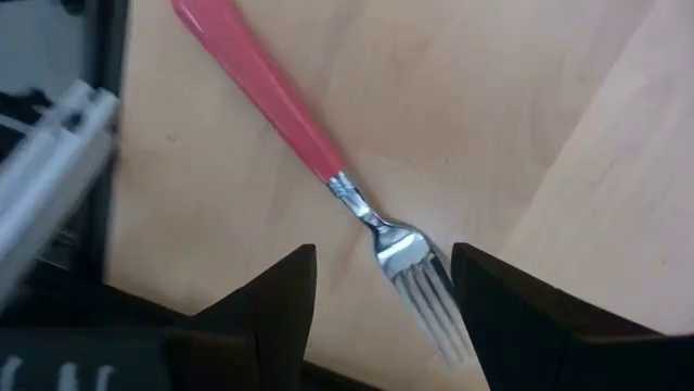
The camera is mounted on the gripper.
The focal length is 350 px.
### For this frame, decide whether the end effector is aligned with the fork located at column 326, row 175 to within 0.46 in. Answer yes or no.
no

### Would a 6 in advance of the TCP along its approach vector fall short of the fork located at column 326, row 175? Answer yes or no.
no

